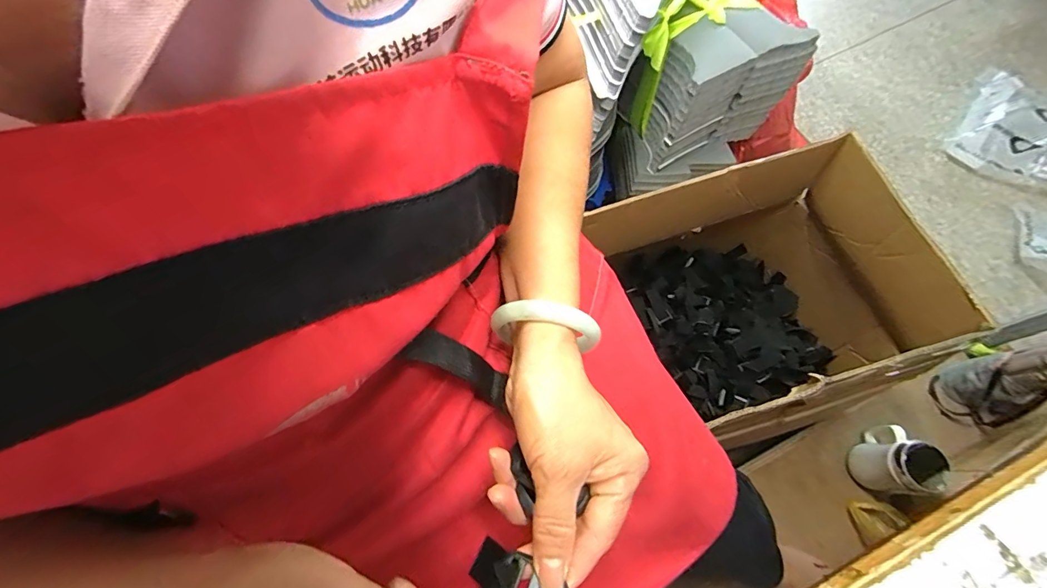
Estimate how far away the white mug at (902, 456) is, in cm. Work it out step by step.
Edges: (845, 462), (949, 462)
Actual size ≈ 17.6 cm
Size in pixels = 949 - 845 = 104 px
Focal length ≈ 440 px
Distance from the camera = focal length * actual size / size in pixels = 440 * 17.6 / 104 = 74.5 cm
